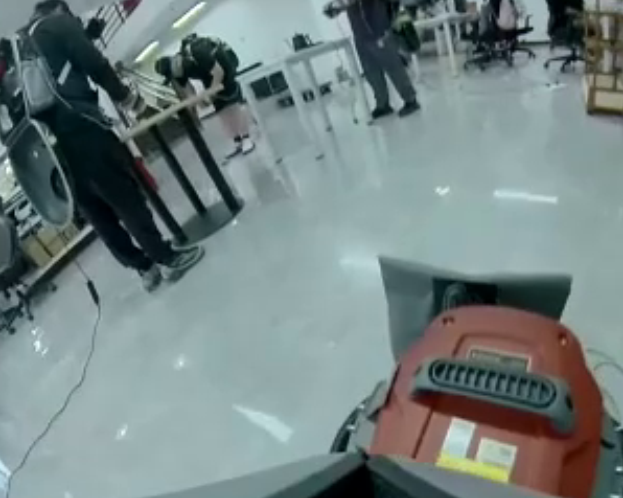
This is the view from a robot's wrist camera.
(1) the depth at the point at x=381, y=291, in centimeters?
Solution: It's 101.1 cm away.
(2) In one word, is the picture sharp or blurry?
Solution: Blurry
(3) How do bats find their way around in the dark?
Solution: Many bats use echolocation, making high-pitched sounds and listening for the echoes.
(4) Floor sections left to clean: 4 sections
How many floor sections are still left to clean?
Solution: 4 sections
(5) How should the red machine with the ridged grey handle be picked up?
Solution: Grip it firmly by the grey handle on top and keep it level while lifting.
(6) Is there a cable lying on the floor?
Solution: Yes, a thin dark cable runs across the floor on the left.
(7) Depth of the point @ x=496, y=398 from the viewer, in centimeters?
Solution: I'd estimate 19.1 cm.
